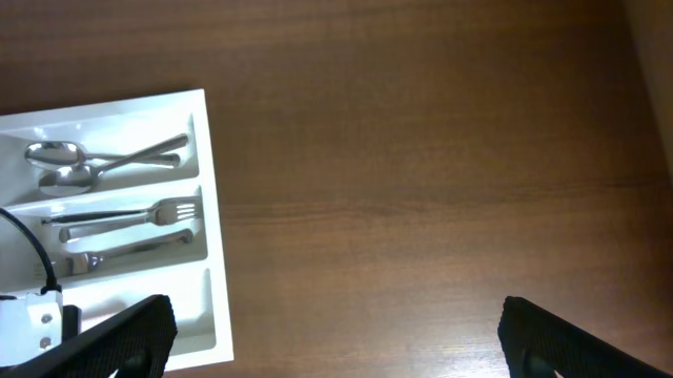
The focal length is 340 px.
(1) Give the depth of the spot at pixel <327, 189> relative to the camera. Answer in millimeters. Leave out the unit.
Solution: 477
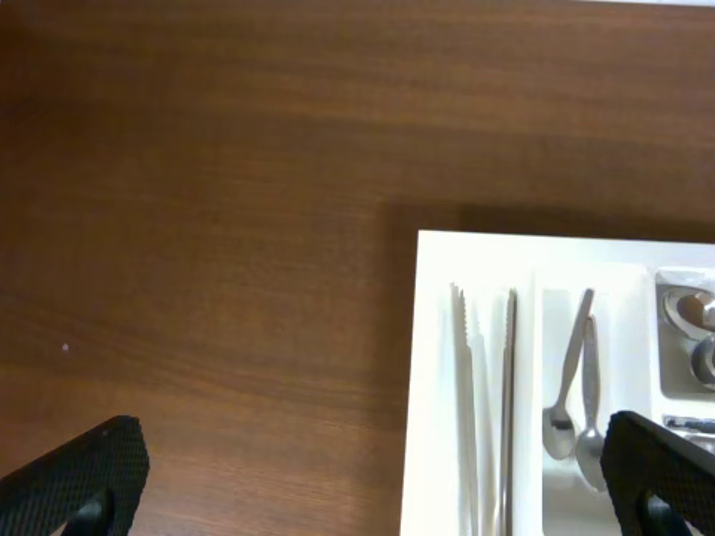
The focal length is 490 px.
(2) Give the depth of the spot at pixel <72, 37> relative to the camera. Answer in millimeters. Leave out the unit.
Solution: 537
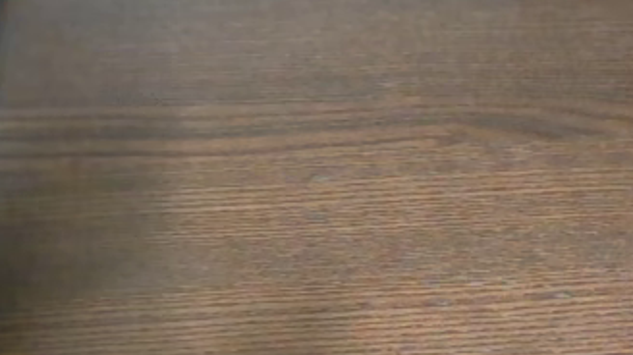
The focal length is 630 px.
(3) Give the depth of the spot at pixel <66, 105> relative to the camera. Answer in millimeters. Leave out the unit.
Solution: 274
